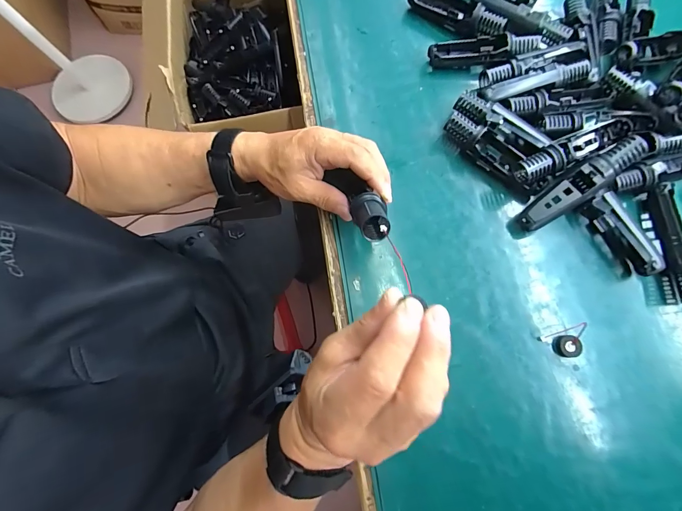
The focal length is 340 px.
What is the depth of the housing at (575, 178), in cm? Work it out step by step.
Opposite edges: (512, 232), (650, 133)
Actual size ~ 16.7 cm
Size in pixels = sqrt((650 - 512)**2 + (232 - 133)**2) = 170 px
Depth = focal length * actual size / size in pixels = 340 * 16.7 / 170 = 33.4 cm
